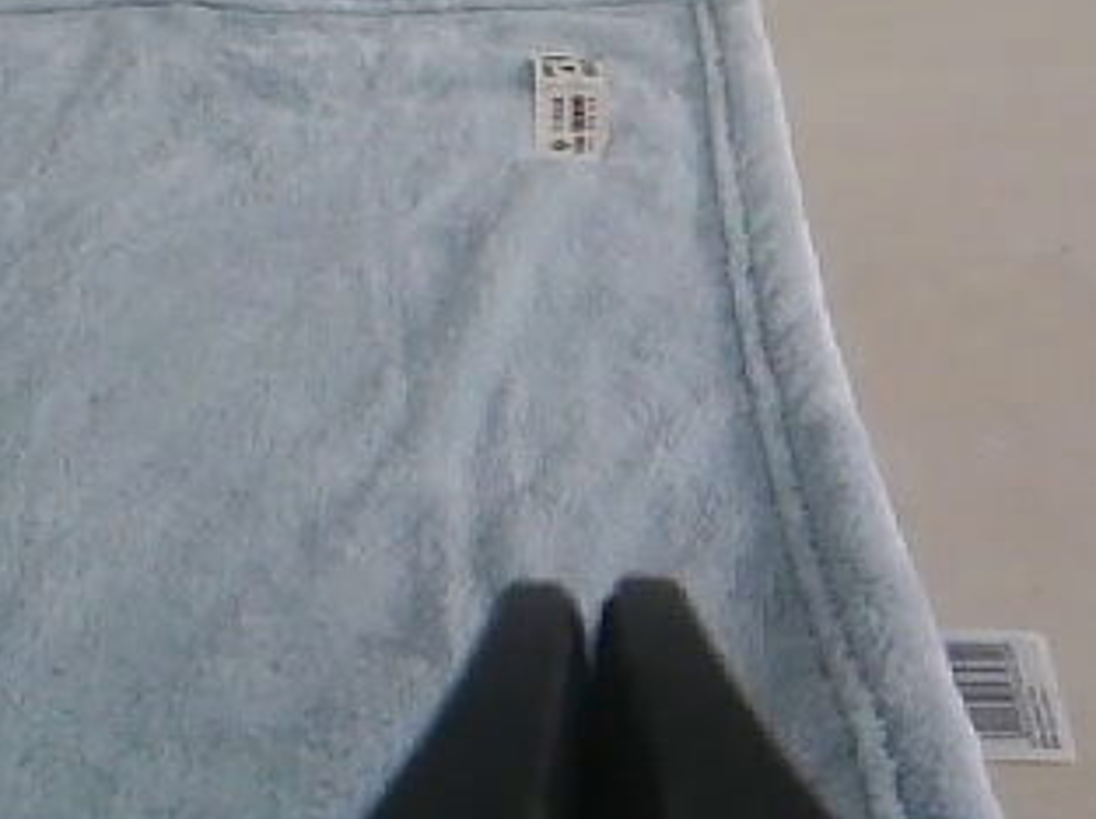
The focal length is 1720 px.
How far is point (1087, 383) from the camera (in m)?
0.403
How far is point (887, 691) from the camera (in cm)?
32.3
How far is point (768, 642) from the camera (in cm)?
33.3
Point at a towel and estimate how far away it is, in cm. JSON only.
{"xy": [47, 397], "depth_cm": 38.6}
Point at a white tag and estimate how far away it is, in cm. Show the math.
Pixel: (1006, 677)
Edge pixels: (966, 710), (1054, 686)
Apparent size = √((1054 − 966)² + (710 − 686)²) = 91 px
True size ≈ 1.8 cm
Distance from the camera = focal length × true size ÷ apparent size = 1720 × 1.8 ÷ 91 = 34.0 cm
